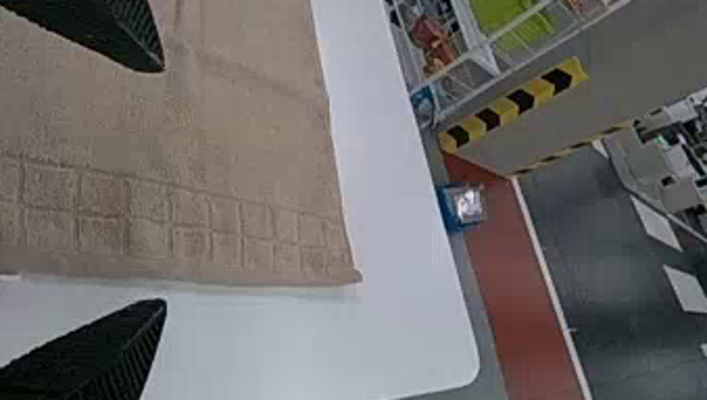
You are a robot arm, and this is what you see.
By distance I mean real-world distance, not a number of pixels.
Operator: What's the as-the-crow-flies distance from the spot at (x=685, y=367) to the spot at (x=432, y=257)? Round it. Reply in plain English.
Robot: Just about 5.04 m.
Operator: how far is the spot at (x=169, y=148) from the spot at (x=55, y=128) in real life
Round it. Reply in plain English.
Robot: Estimated: 0.08 m.
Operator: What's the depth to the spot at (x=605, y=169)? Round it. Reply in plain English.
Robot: It's roughly 5.52 m from the lens.
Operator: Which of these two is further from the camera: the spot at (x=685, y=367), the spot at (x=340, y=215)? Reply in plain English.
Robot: It's the spot at (x=685, y=367).
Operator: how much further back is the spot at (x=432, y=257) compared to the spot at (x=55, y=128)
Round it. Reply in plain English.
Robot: Roughly 0.25 m farther from the camera.
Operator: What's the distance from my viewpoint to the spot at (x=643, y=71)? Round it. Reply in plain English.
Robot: The spot at (x=643, y=71) sits about 2.15 m away.
